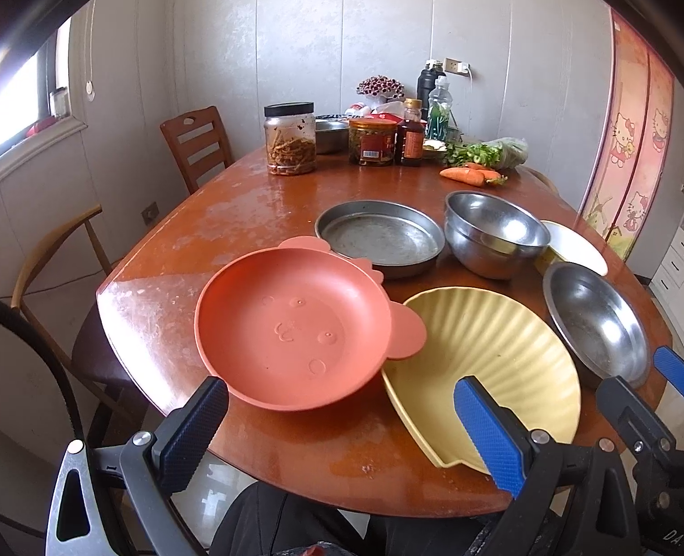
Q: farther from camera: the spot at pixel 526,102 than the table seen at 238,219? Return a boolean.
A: true
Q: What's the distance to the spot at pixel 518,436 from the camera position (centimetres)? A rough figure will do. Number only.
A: 6
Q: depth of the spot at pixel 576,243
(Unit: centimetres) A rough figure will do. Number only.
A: 27
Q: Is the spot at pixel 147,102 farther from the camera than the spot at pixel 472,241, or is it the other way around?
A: spot at pixel 147,102
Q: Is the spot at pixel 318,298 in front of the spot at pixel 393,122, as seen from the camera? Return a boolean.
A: true
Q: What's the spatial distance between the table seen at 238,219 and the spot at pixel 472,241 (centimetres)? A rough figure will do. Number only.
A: 29
